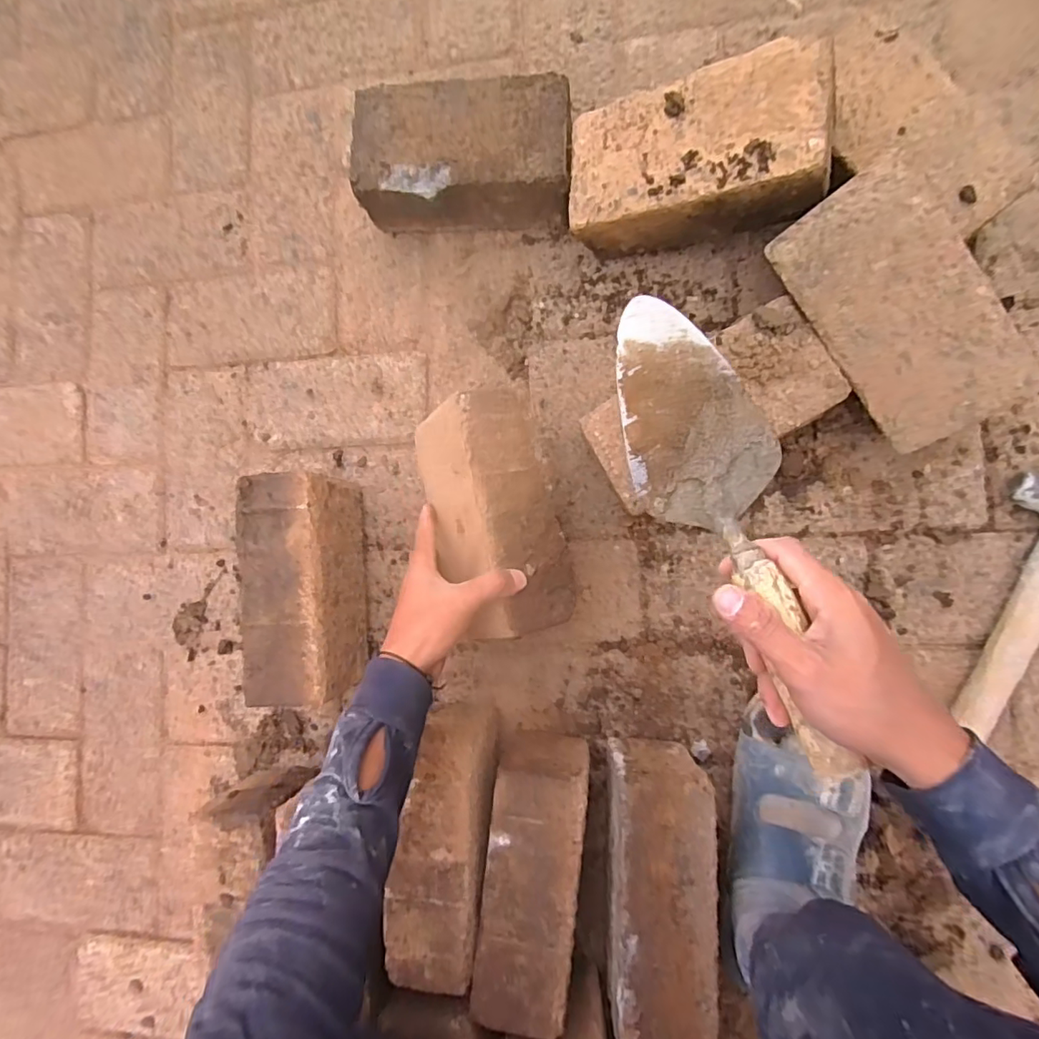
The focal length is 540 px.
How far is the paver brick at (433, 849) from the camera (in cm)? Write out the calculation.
Edges: (456, 702), (420, 992)
Actual size ≈ 27.1 cm
Apparent size = √((456 − 420)² + (992 − 702)²) = 292 px
Depth = focal length × actual size ÷ apparent size = 540 × 27.1 ÷ 292 = 50.1 cm
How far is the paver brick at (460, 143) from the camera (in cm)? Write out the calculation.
Edges: (350, 153), (569, 153)
Actual size ≈ 22.1 cm
Apparent size = 569 − 350 = 219 px
Depth = focal length × actual size ÷ apparent size = 540 × 22.1 ÷ 219 = 54.5 cm
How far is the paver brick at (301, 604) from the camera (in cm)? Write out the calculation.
Edges: (295, 470), (307, 708)
Actual size ≈ 23.6 cm
Apparent size = √((307 − 295)² + (708 − 470)²) = 238 px
Depth = focal length × actual size ÷ apparent size = 540 × 23.6 ÷ 238 = 53.5 cm
